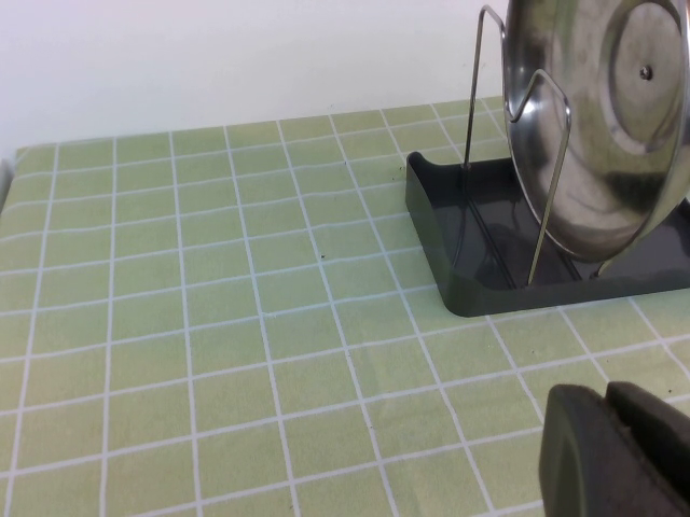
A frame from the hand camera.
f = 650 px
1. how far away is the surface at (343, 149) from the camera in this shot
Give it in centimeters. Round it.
It's 57 cm away.
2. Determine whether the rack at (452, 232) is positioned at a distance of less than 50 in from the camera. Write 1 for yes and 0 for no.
1
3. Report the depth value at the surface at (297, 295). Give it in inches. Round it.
Close to 18 in.
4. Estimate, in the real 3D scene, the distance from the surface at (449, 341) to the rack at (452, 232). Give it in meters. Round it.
approx 0.11 m
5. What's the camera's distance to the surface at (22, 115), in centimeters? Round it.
Roughly 56 cm from the viewpoint.
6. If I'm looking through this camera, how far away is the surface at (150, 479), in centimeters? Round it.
It's about 35 cm away.
